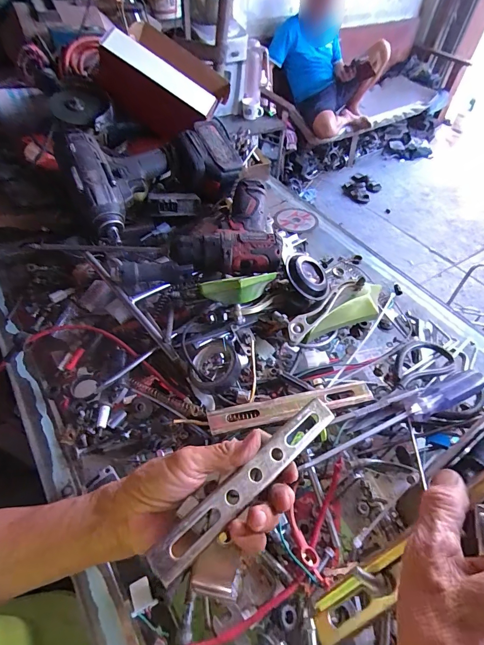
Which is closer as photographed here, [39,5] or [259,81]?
[39,5]

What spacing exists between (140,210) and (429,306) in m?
0.46

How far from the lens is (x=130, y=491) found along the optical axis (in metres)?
0.26

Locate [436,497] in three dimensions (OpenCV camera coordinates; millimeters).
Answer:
(113, 102, 205)

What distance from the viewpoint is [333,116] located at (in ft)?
8.16

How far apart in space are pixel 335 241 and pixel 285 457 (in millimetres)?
414

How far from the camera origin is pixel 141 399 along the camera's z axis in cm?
37.0

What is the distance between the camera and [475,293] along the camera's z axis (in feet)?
6.54

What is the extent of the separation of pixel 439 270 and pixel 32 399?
2275 mm

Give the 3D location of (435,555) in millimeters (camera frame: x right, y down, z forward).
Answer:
(100, 120, 182)

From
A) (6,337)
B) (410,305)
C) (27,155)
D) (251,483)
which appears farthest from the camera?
(27,155)

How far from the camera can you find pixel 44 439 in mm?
361

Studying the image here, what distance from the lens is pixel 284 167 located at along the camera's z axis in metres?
2.44

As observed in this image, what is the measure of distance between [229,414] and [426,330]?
11.85 inches

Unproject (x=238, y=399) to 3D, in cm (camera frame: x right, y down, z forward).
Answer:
(-0.3, 8.3, 37.2)

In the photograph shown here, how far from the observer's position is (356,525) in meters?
0.32

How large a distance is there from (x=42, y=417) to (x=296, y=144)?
2.56m

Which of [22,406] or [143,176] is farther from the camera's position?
[143,176]

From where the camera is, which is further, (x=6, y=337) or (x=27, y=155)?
(x=27, y=155)

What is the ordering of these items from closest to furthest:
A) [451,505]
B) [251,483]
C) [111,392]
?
1. [451,505]
2. [251,483]
3. [111,392]

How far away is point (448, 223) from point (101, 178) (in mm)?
2613

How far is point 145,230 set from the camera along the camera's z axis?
54.0 centimetres

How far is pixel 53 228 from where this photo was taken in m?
0.54
